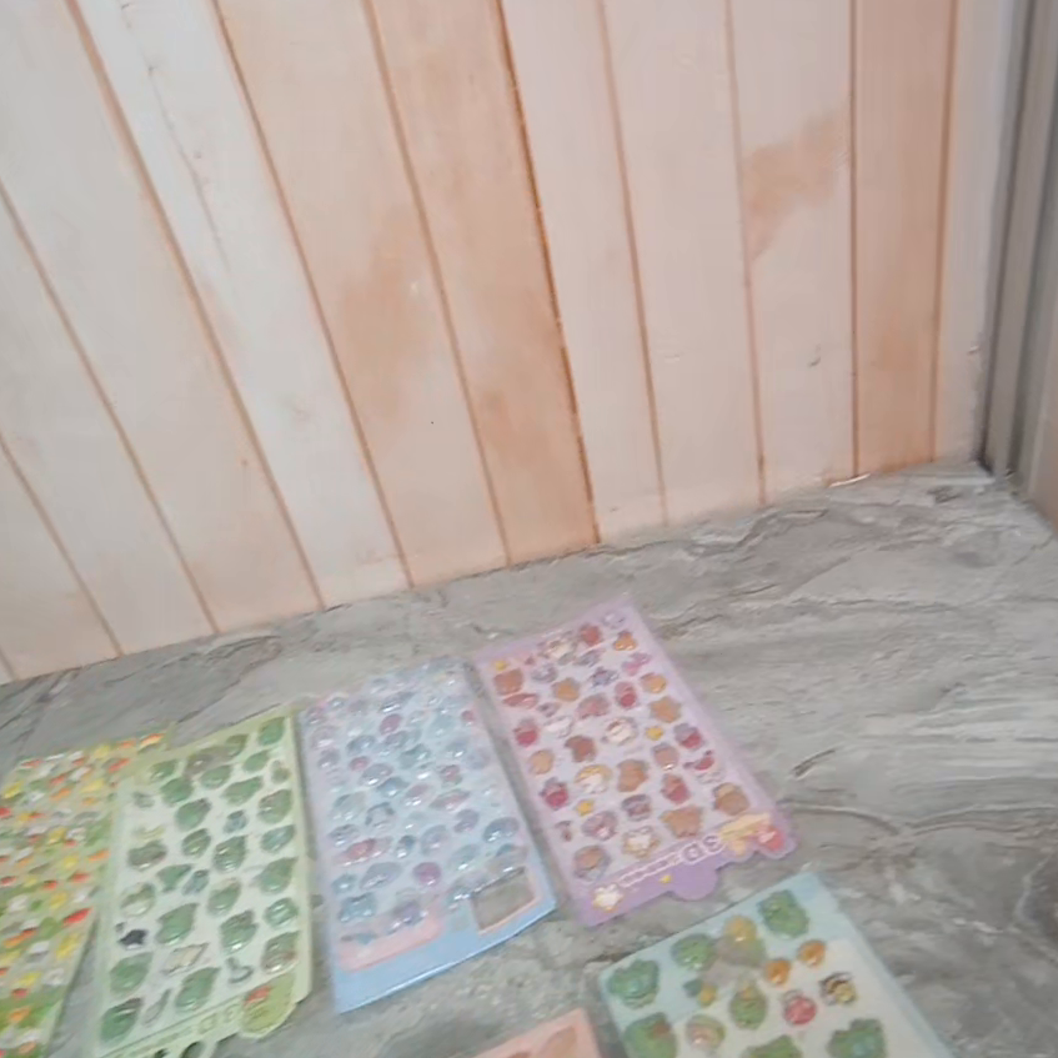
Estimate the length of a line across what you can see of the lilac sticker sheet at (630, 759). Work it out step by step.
True size ≈ 9.5 cm
Opposite edges: (534, 799), (714, 725)
Apparent size = √((714 - 534)² + (799 - 725)²) = 195 px
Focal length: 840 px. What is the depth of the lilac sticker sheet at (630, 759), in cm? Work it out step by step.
Depth = focal length × true size / apparent size = 840 × 9.5 / 195 = 40.9 cm
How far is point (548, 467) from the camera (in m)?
0.543
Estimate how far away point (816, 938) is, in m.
0.318
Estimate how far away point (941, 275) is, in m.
0.503
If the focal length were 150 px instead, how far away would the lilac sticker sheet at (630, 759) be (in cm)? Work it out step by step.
Depth = focal length × true size / apparent size = 150 × 9.5 / 195 = 7.3 cm
